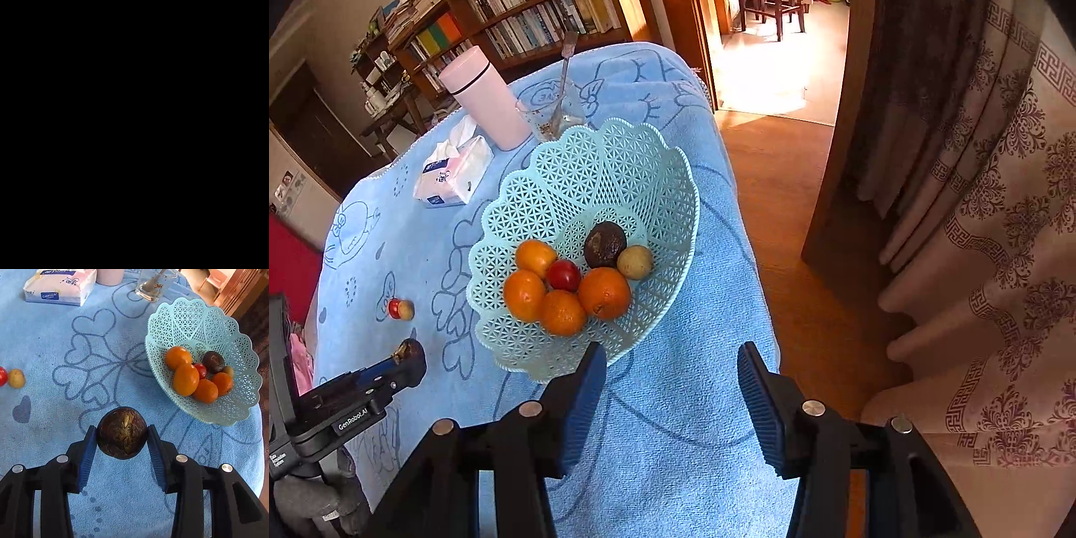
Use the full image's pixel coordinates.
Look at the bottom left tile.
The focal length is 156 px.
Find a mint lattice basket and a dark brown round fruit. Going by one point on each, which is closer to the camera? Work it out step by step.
Mint lattice basket: pixel (189, 316), depth ≈ 23.7 cm
Dark brown round fruit: pixel (122, 432), depth ≈ 10.4 cm
Compare the depths: 10.4 < 23.7
Closer: dark brown round fruit
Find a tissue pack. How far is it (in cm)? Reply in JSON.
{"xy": [60, 286], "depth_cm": 20.4}
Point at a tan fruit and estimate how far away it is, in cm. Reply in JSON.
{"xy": [16, 378], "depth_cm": 16.6}
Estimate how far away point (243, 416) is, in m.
0.166
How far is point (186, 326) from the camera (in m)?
0.244
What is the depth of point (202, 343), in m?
0.252
